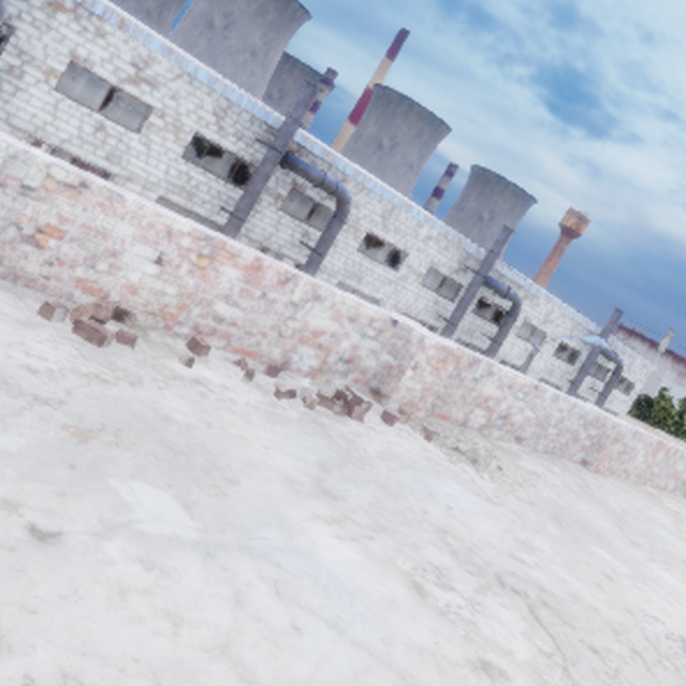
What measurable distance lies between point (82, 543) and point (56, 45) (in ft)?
75.4

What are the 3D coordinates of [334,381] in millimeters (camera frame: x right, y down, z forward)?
(-35, 332, 6896)

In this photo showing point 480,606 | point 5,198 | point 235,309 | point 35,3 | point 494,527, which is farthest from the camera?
point 35,3

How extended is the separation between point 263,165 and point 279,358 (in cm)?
2123

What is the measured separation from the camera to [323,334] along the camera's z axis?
656 centimetres

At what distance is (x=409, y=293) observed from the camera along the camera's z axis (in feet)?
115

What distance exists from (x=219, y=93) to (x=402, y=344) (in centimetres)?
2086

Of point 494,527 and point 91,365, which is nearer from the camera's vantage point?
point 91,365

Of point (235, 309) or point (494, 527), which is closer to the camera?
point (494, 527)

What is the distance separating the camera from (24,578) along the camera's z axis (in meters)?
2.42

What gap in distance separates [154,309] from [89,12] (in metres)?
20.3

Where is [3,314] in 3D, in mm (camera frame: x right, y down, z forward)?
(-1837, -178, 4359)

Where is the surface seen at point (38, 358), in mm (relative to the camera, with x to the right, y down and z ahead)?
(-1526, 60, 4035)

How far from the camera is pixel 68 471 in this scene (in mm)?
3129

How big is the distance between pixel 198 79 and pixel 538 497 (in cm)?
2171

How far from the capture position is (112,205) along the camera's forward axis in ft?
16.5

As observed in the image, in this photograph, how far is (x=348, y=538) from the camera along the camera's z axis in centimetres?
390

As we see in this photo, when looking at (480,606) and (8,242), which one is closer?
(480,606)

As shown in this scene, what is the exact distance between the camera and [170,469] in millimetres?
3607

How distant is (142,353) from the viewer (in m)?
4.96

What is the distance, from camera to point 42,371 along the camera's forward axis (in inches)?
154

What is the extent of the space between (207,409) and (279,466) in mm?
613

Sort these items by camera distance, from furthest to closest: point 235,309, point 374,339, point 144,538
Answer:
1. point 374,339
2. point 235,309
3. point 144,538
